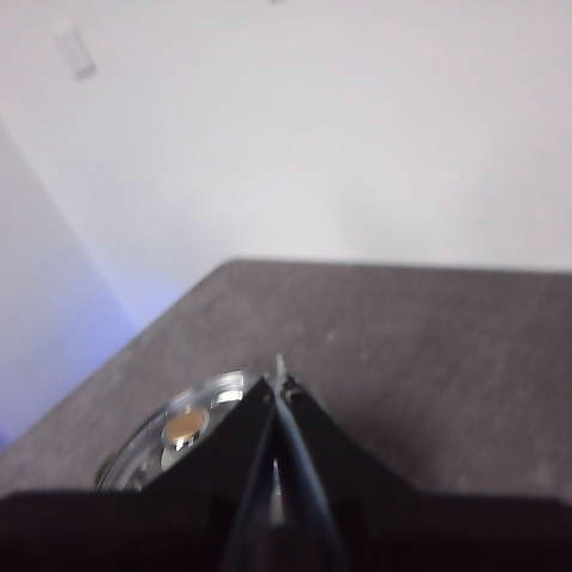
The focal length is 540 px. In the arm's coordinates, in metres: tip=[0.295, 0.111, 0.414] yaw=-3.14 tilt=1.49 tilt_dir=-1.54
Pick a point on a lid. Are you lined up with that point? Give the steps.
Lid: at (179, 430)
Where the gripper would land if it went straight down: below the image
Offset right in the image ≈ -0.157 m
Offset up in the image ≈ 0.266 m
Image right, in the arm's axes = (cos(yaw), sin(yaw)) = (cos(-3.14), sin(-3.14)) = (-1.000, -0.002)
Image up, in the arm's axes = (-sin(yaw), cos(yaw)) = (0.002, -1.000)
Move = offset right × image right + offset up × image up = -0.157 × (-1.000, -0.002) + 0.266 × (0.002, -1.000) = (0.158, -0.266) m
Goal = tip + move = (0.295, 0.111) + (0.158, -0.266) = (0.453, -0.155) m
Length of the move = √(0.158² + (-0.266)²) = 0.309 m
Lined up (within 0.02 m)? 0.309 ≥ 0.02, so no
